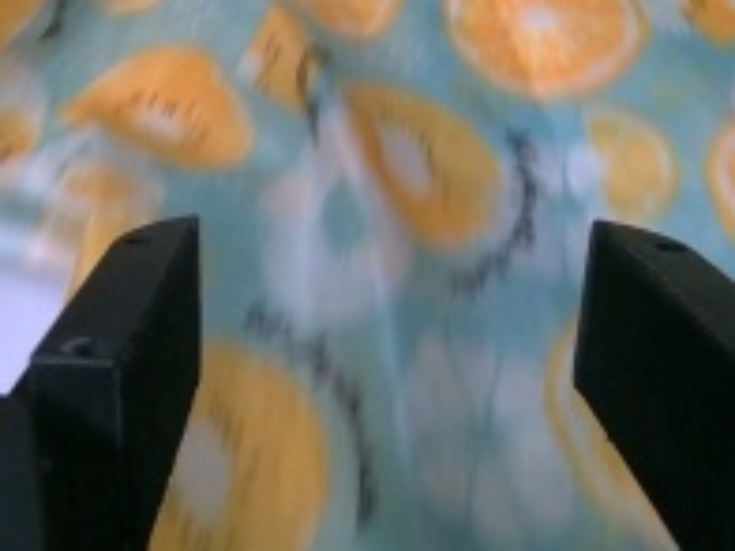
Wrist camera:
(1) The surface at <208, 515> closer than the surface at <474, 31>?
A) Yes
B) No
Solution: A
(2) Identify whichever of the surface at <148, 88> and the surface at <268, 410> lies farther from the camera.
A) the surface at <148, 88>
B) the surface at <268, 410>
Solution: A
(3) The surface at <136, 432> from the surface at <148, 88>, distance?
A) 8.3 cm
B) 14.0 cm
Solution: B
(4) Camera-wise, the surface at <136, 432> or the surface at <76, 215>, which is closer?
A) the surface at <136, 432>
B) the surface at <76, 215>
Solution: A
